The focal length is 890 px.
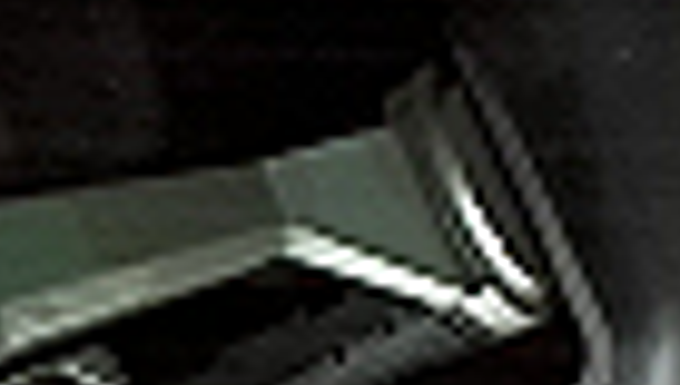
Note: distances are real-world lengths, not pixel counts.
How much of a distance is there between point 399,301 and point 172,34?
29.5 centimetres

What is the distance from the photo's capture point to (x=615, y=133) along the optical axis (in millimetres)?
400

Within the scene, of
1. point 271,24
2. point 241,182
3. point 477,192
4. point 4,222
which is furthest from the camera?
point 271,24

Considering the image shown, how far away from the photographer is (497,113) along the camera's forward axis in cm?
39.4

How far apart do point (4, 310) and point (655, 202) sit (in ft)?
0.943

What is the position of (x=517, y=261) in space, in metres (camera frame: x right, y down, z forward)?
(0.075, 0.029, 0.371)

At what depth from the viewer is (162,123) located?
0.557m

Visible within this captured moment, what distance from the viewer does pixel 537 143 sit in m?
0.416

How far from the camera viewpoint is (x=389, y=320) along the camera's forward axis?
0.330 meters

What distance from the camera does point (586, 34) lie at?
1.342 ft

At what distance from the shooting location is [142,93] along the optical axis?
0.566m

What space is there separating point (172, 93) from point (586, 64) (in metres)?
0.261

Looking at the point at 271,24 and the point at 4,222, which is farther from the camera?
the point at 271,24

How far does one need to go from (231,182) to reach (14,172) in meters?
0.378

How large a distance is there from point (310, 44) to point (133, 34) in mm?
127

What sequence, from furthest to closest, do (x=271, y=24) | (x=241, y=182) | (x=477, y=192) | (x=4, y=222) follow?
1. (x=271, y=24)
2. (x=477, y=192)
3. (x=241, y=182)
4. (x=4, y=222)

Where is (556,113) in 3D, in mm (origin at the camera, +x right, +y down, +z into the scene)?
(102, -37, 413)

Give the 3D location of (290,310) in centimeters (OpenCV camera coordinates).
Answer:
(-1.8, 4.5, 33.7)

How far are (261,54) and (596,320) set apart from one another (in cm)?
26.0

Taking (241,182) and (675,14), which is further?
(675,14)

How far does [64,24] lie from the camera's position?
0.601m

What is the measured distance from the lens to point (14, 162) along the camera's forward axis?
617 millimetres
